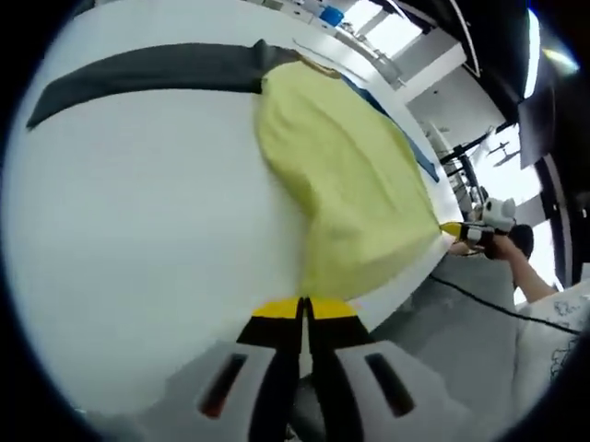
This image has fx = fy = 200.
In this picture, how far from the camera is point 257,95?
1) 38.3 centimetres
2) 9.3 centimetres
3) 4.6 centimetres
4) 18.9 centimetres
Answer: 4
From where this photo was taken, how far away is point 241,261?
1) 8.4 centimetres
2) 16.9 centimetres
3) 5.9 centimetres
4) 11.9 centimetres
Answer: 4
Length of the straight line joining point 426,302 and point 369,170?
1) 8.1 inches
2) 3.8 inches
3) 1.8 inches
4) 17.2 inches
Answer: 1
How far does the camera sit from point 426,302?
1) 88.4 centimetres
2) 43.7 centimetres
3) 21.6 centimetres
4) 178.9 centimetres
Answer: 3
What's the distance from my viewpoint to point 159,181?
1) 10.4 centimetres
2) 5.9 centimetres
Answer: 1
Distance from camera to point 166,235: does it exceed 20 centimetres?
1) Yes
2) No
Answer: 2
